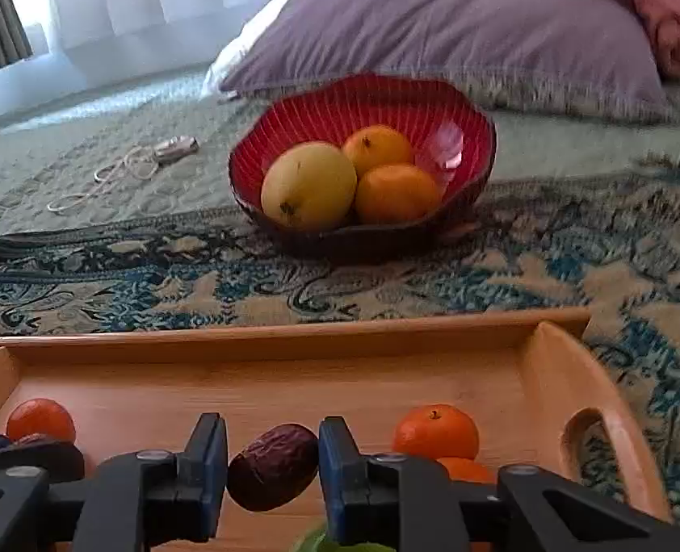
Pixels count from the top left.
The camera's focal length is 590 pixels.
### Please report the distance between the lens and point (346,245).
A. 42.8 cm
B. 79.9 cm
A

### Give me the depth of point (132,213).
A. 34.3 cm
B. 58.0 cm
B

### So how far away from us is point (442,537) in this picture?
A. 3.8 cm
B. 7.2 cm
B

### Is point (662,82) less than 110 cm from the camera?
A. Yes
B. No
A

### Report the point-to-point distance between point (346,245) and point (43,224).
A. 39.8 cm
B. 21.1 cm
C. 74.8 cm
A

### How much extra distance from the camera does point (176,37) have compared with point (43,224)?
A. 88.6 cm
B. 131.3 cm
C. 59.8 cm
A

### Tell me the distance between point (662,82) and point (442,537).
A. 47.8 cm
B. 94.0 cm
B

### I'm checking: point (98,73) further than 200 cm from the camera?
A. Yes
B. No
B

